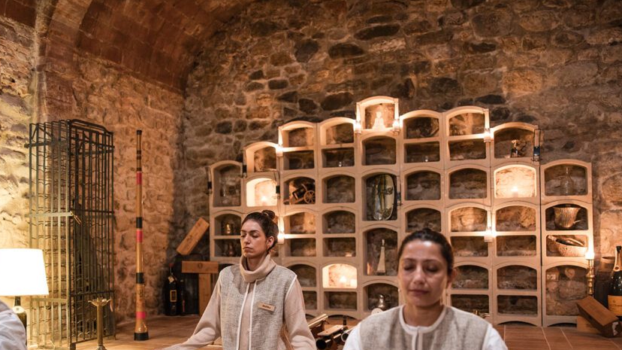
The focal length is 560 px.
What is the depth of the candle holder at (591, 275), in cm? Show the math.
Edge pixels: (590, 257), (590, 296)
Real size ≈ 37.0 cm
Apparent size = 296 - 257 = 39 px
Distance = focal length · real size / apparent size = 560 · 37.0 / 39 = 531.3 cm
